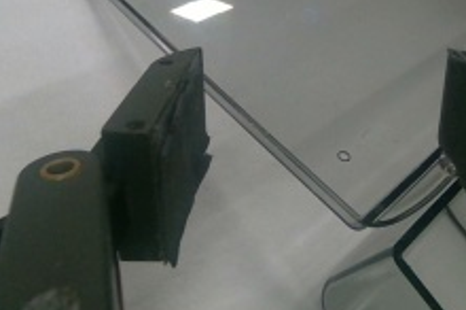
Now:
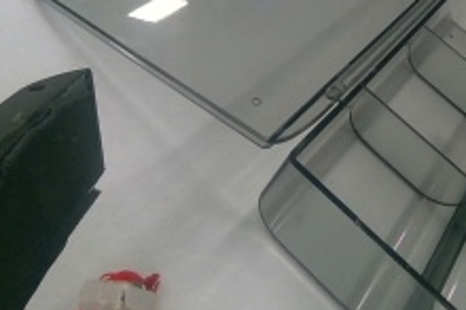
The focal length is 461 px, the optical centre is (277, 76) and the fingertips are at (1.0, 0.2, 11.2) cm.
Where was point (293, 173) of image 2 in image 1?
[388, 266]
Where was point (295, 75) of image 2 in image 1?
[375, 117]
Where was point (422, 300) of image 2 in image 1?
out of view
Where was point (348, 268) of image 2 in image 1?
out of view
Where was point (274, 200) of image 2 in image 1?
[342, 289]
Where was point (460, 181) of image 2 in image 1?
out of view
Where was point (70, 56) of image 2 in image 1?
[111, 53]
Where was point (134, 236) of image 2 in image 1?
[154, 309]
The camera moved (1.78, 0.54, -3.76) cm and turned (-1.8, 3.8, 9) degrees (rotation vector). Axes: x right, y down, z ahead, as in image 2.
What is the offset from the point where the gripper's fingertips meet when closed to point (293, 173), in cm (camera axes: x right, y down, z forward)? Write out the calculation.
Same point in image 1: (388, 266)
Lens distortion: small
Corrected for the turn = (388, 266) rotated by (1.8, -3.8, -9) degrees = (381, 230)
Shift in x = 381 - 293 = 88 px
Pixels from centre = 381 - 277 = 104 px
Depth = (focal length · move right - pixels from centre · move ahead) / shift = (461 · 1.78 - 104 · (-3.76)) / 88 = (820.58 - (-391.04)) / 88 = 1211.62 / 88 = 13.8 cm
Right of the camera = (x - centre x) · depth / focal length = (293 - 277) · 13.8 / 461 = 0.5 cm
Down from the camera = (y - centre y) · depth / focal length = (173 - 76) · 13.8 / 461 = 2.9 cm
From the fingertips = (right, down, depth) - fingertips = (0.5, 2.9, 13.8) - (1.0, 0.2, 11.2) = (-0.5, 2.7, 2.6) cm
Between the fingers? no
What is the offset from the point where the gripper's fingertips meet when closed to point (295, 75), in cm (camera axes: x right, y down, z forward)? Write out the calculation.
Same point in image 1: (375, 117)
Lens distortion: small
Corrected for the turn = (375, 117) rotated by (1.8, -3.8, -9) degrees = (347, 89)
Shift in x = 347 - 295 = 52 px
Pixels from centre = 347 - 277 = 70 px
Depth = (focal length · move right - pixels from centre · move ahead) / shift = (461 · 1.78 - 70 · (-3.76)) / 52 = (820.58 - (-263.2)) / 52 = 1083.78 / 52 = 20.8 cm
Right of the camera = (x - centre x) · depth / focal length = (295 - 277) · 20.8 / 461 = 0.8 cm
Down from the camera = (y - centre y) · depth / focal length = (75 - 76) · 20.8 / 461 = 0.0 cm
From the fingertips = (right, down, depth) - fingertips = (0.8, 0.0, 20.8) - (1.0, 0.2, 11.2) = (-0.2, -0.2, 9.6) cm
Between the fingers? no
